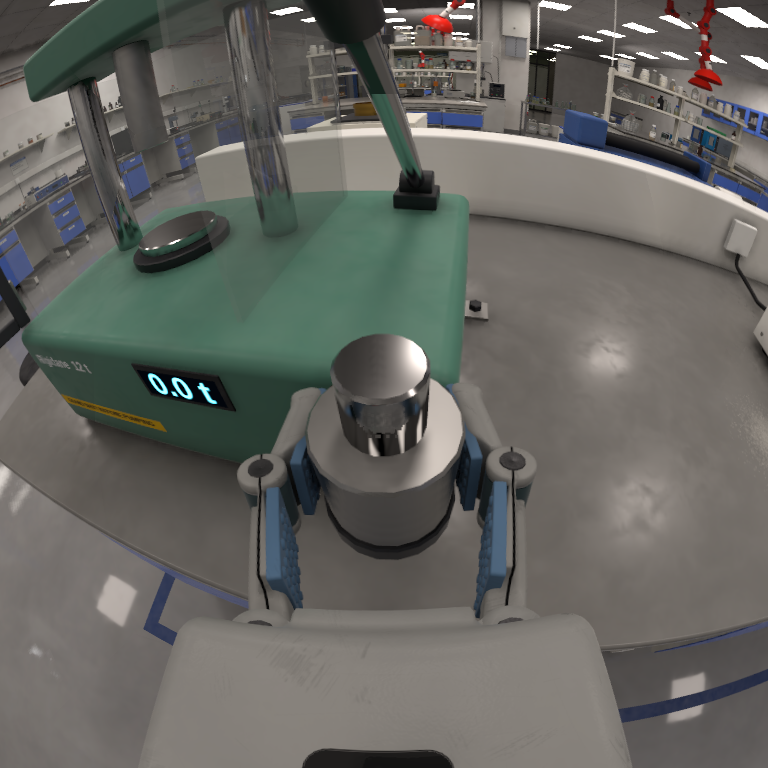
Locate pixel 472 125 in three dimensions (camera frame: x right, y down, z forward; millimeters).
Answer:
(863, -2522, 2919)

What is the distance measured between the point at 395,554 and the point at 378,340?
7.9 centimetres

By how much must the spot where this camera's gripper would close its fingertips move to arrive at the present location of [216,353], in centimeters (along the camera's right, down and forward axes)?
(-9.4, -3.5, 5.4)

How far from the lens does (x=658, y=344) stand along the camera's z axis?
366mm

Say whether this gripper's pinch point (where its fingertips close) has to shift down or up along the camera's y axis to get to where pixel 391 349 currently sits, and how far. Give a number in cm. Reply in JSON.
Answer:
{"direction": "up", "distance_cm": 2.6}

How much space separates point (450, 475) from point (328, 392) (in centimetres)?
4.6

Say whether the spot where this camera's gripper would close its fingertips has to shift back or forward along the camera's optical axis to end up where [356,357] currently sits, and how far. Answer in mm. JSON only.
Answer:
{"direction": "back", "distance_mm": 43}

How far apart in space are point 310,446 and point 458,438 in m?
0.04

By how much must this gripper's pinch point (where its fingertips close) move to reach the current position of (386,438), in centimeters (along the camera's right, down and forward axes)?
(-0.1, -0.4, -4.3)

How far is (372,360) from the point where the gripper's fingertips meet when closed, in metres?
0.05

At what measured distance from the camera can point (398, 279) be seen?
0.23m

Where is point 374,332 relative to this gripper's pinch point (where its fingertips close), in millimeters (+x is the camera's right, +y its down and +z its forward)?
(-6, -44, 55)

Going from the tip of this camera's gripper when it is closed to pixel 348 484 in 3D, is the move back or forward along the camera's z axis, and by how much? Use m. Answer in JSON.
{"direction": "back", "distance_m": 0.041}

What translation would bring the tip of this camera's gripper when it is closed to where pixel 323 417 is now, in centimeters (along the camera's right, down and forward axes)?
(-1.9, -0.8, -2.5)

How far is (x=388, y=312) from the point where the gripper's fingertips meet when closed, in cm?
8.7

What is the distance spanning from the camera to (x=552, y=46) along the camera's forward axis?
8.77 meters

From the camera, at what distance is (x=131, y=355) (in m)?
0.20

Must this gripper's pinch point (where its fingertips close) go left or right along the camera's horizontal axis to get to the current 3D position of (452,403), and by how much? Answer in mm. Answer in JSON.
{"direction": "right", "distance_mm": 20}

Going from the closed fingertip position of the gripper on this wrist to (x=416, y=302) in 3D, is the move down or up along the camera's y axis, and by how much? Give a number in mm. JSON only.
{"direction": "up", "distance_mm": 64}

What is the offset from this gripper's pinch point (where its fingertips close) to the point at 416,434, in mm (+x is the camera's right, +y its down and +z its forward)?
(7, -4, -38)
